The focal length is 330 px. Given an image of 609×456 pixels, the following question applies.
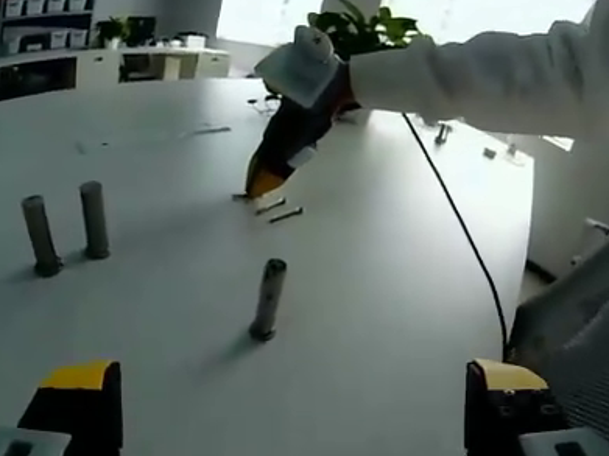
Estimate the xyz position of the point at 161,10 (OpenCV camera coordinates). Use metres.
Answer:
(-2.323, -3.613, 4.215)

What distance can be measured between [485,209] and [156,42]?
12.272 ft

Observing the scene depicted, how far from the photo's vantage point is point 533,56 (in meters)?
0.219

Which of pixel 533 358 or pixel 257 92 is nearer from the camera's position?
pixel 533 358

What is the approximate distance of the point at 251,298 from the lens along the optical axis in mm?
255

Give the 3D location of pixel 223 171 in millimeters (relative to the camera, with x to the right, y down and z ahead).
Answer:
(-111, -78, 443)

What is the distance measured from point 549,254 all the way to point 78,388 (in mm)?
2650

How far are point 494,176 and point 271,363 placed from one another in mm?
863

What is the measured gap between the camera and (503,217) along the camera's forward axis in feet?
1.829

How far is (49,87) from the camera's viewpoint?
10.559ft

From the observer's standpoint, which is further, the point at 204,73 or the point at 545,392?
the point at 204,73

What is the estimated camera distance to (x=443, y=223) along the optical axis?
1.497 feet

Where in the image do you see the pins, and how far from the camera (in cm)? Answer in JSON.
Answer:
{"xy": [39, 235], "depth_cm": 19.4}

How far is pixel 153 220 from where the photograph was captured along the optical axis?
0.312 m

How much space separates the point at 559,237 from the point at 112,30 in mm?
4207

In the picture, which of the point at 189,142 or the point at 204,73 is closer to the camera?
the point at 189,142

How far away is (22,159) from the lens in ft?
1.158

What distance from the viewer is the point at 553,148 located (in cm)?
176.1
